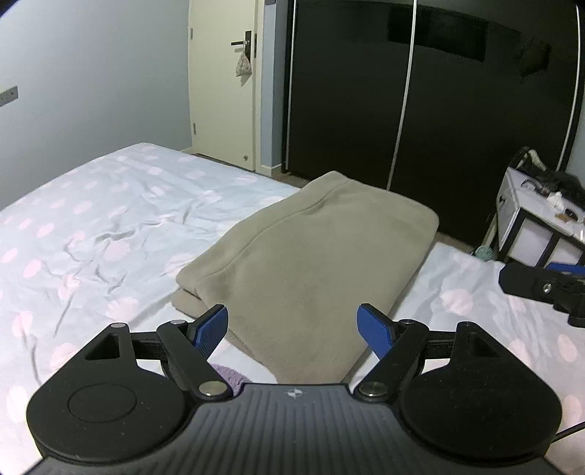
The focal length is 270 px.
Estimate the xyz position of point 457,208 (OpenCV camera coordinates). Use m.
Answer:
(0.883, -0.207, 1.251)

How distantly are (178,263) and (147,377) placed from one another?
44.5 cm

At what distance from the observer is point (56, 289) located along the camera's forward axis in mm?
386

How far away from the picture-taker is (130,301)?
0.393m

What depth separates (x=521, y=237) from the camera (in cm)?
56.7

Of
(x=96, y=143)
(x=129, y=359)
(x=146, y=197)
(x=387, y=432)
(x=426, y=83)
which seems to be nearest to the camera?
(x=387, y=432)

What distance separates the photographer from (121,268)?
0.449 metres

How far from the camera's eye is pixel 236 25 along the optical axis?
48.91 inches

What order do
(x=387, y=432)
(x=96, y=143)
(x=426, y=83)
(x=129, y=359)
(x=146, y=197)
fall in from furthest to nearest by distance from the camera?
(x=96, y=143) > (x=426, y=83) > (x=146, y=197) > (x=129, y=359) > (x=387, y=432)

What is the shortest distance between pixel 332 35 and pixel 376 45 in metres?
0.244

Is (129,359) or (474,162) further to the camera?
(474,162)

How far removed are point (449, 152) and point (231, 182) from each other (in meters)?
1.062

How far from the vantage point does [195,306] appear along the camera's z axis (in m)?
0.391

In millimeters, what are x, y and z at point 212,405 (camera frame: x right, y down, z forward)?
(-19, 38, 55)

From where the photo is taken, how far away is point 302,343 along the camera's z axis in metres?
0.320

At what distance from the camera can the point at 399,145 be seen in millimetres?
1267

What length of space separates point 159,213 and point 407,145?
3.913 feet

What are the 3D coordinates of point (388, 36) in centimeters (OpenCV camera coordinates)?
(46.7, -101.1, 96.3)

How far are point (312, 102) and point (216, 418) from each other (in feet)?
5.245

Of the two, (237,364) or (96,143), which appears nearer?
(237,364)

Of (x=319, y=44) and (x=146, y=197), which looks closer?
(x=146, y=197)

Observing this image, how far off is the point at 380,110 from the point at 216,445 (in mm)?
1462

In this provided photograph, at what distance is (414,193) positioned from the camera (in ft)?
4.454
